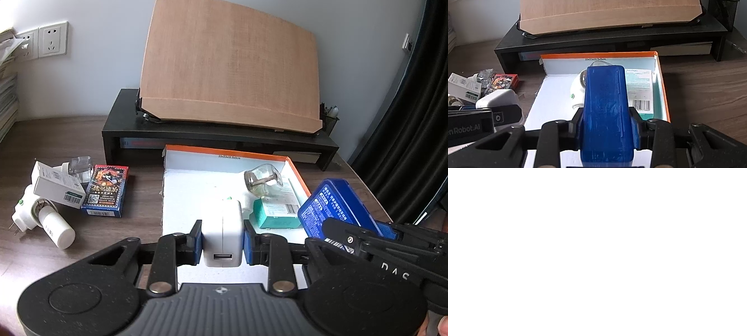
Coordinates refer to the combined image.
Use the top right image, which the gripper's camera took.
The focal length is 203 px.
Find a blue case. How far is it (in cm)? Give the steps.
Location: (606, 112)
Edge pixels: (582, 115), (631, 115)
Span in pixels = 631 - 582 = 49 px
Actual span ≈ 2.9 cm
Depth = focal length * actual span / span in pixels = 203 * 2.9 / 49 = 12.0 cm
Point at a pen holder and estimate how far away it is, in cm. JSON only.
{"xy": [724, 7], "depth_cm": 45.6}
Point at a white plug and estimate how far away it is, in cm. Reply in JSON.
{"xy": [577, 91], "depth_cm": 29.4}
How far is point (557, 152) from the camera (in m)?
0.069
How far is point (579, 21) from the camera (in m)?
0.378
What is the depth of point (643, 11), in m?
0.371
